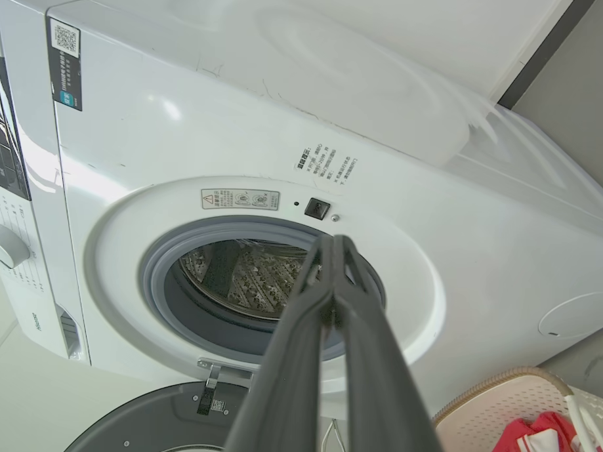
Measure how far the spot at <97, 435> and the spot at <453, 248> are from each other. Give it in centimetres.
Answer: about 58.8 cm
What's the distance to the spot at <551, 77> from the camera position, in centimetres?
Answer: about 69.6 cm
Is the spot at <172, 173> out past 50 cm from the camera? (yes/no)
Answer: no
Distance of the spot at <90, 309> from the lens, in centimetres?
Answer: about 48.0 cm
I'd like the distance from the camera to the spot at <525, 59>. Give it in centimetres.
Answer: about 71.9 cm
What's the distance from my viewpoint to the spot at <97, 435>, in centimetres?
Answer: about 50.4 cm
